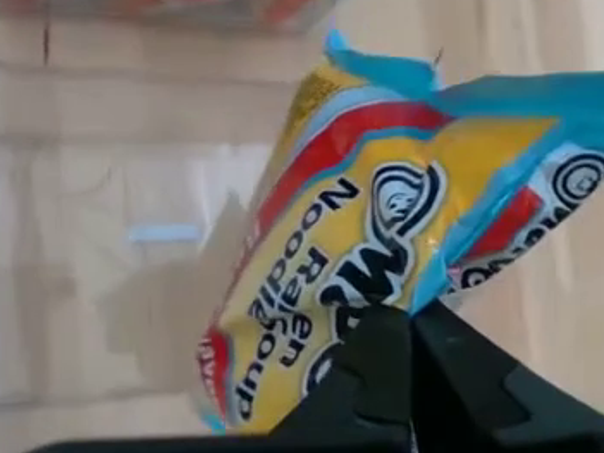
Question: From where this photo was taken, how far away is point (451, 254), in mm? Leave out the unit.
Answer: 101

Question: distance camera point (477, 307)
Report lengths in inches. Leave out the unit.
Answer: 14.8

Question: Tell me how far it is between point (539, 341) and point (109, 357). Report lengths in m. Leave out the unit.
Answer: 0.284

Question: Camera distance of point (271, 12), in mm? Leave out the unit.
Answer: 346

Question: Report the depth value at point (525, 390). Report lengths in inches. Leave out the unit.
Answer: 2.5

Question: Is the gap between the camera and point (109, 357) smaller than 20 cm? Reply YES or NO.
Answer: NO

